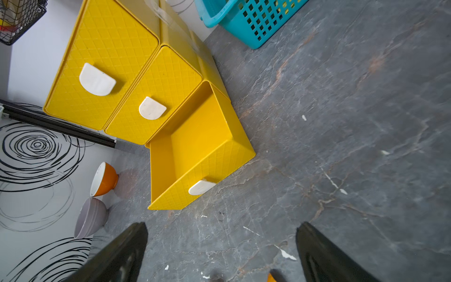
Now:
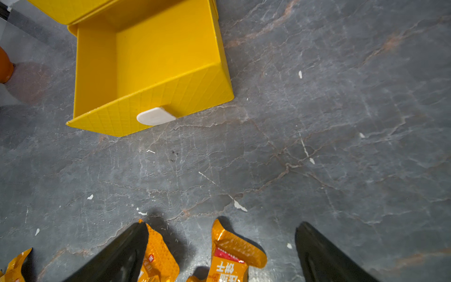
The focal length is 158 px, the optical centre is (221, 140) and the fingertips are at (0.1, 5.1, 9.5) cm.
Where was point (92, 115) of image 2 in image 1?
[161, 198]
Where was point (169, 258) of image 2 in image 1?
out of view
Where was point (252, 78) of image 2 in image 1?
[266, 133]
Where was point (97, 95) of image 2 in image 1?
[163, 182]
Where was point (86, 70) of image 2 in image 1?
[156, 167]
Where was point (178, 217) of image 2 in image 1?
[236, 276]
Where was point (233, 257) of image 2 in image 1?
out of view
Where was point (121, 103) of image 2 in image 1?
[177, 184]
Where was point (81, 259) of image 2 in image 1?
out of view
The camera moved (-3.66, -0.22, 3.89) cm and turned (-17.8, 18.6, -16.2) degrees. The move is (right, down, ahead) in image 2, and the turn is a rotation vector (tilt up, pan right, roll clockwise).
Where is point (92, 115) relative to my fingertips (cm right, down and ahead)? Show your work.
In image 1: (161, 198)
Lens distortion: small
Without the rotation = (161, 198) rotated by (17.8, -18.6, 16.2) degrees = (87, 124)
Disparity in y = 124 - 115 = 9 px, too small to triangulate
Estimated depth ≈ 16.9 cm
Right of the camera ≈ -13.8 cm
Down from the camera ≈ -2.5 cm
Offset = (right, down, depth) - fingertips = (-13.8, -2.5, 16.9) - (0.1, 5.1, 9.5) = (-13.9, -7.6, 7.4) cm
Between the fingers? no
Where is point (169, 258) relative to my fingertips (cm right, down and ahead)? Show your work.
In image 1: out of view, so can't triangulate
Estimated depth ≈ 16.1 cm
Right of the camera ≈ -5.3 cm
Down from the camera ≈ 11.3 cm
Offset = (right, down, depth) - fingertips = (-5.3, 11.3, 16.1) - (0.1, 5.1, 9.5) = (-5.4, 6.2, 6.6) cm
Between the fingers? no
